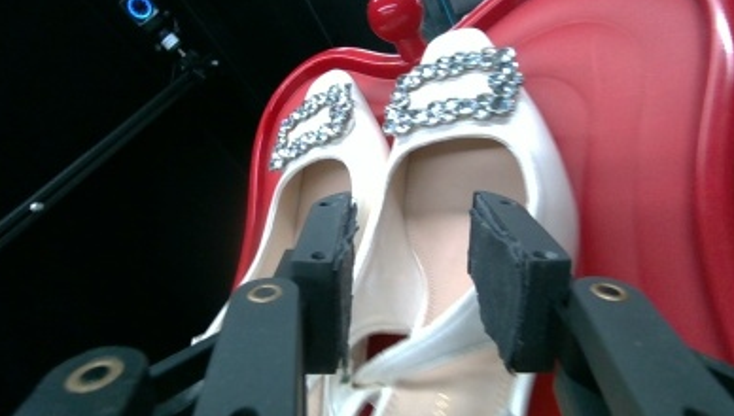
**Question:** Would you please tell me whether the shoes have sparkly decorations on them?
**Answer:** Yes, the shoes have sparkly decorations on them.

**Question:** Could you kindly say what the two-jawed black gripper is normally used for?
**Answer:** Grasping and picking up objects

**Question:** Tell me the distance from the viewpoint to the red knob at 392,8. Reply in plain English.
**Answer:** I'd estimate 0.225 metres.

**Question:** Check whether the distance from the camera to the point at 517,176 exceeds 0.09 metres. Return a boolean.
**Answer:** True

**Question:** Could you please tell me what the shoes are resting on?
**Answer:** A glossy red surface

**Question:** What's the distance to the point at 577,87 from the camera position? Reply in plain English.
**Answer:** Close to 0.183 metres.

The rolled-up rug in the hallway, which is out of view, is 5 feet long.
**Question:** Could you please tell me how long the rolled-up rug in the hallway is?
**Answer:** The rolled-up rug in the hallway is 5 feet long.

